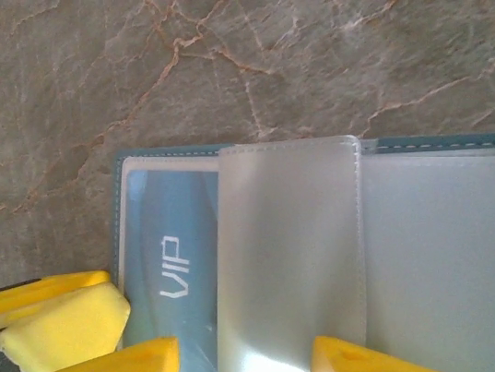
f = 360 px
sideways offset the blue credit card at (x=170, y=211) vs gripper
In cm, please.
left 3

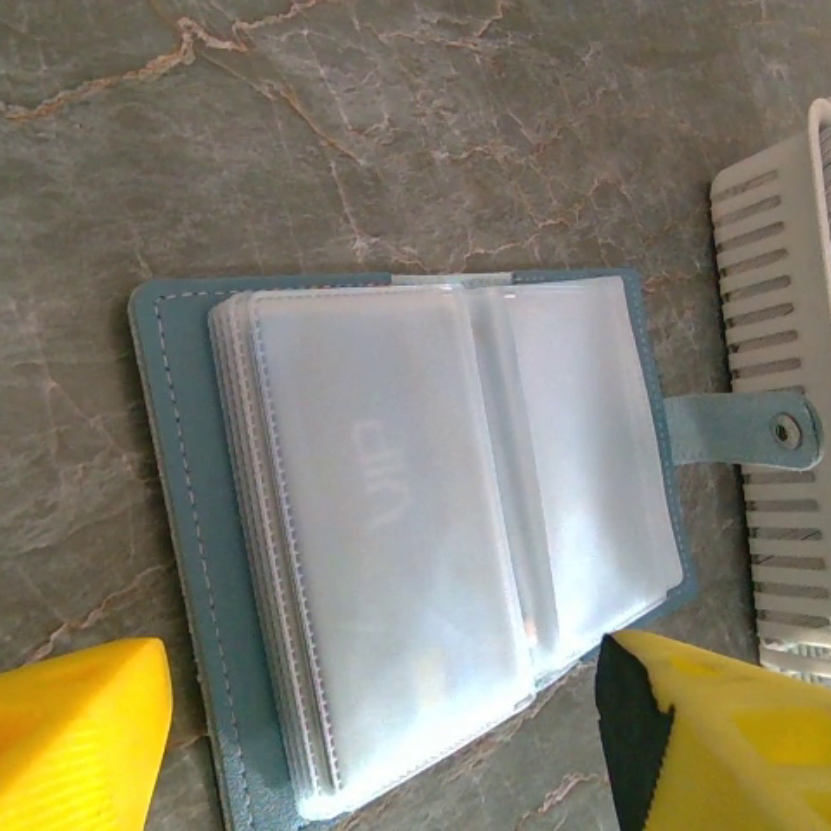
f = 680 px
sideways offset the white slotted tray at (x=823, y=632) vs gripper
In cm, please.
right 15

